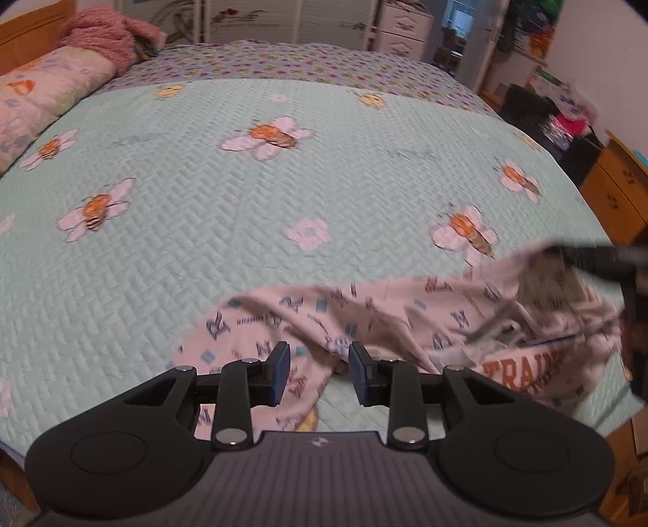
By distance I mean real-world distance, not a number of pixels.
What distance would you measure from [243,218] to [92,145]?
46.1 cm

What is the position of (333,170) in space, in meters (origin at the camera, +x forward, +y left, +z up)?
(0.467, -0.023, 0.168)

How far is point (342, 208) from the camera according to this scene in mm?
410

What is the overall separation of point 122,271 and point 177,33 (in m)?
2.398

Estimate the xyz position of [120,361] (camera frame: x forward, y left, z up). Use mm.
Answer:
(238, 193, -84)

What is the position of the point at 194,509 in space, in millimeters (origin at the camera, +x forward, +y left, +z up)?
(36, 21, -39)

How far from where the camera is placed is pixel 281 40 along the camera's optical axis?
5.763 ft

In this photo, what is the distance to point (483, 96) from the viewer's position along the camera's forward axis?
67.41 inches

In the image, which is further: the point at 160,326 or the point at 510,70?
the point at 510,70

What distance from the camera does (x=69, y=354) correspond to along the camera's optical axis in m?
0.227

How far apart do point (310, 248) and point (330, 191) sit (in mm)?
121

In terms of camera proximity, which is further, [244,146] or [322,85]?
[322,85]

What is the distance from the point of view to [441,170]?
1.727 ft

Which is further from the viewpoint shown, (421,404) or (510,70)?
(510,70)

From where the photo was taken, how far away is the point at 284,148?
1.626ft

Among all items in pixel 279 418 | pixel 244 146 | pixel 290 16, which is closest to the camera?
pixel 279 418

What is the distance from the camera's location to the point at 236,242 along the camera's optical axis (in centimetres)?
34.8

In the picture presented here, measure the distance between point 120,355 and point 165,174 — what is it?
0.997ft

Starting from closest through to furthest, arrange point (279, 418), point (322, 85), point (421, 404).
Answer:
point (421, 404) < point (279, 418) < point (322, 85)

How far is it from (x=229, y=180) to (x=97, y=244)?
0.707ft

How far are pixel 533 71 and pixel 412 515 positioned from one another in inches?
103.00

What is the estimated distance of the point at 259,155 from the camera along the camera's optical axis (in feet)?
1.556

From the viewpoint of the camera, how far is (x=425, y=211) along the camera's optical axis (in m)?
0.434
